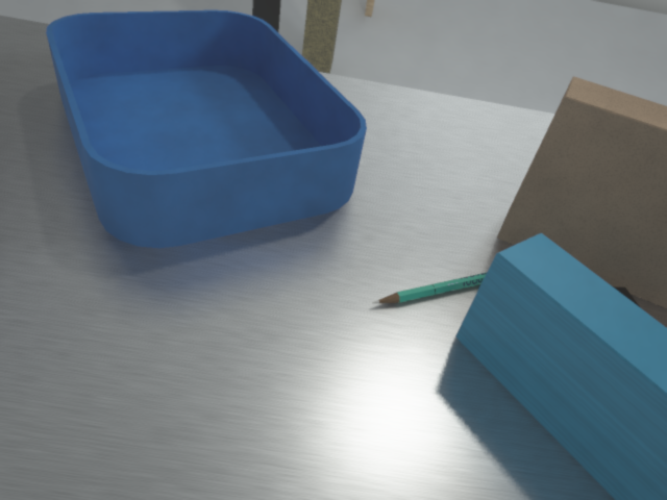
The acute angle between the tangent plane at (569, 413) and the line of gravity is 0 deg.
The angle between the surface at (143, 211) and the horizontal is 90 deg.
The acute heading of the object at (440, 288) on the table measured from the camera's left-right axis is 22 deg.
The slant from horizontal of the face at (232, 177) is 90 deg.
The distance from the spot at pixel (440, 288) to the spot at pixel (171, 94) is 31.6 cm.
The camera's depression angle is 42 deg.
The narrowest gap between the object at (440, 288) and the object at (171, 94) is 9.1 cm.
